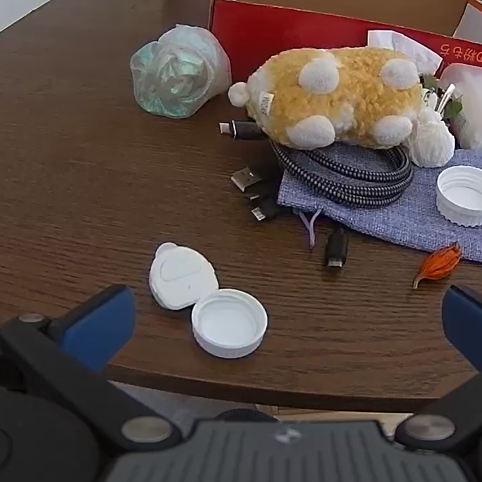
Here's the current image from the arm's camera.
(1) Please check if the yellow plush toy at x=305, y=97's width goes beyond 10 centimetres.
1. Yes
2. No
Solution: 2
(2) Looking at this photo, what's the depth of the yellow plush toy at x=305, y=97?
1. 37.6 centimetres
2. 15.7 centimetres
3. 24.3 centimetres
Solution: 3
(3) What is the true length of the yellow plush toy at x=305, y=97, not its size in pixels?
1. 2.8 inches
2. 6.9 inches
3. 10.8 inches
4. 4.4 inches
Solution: 4
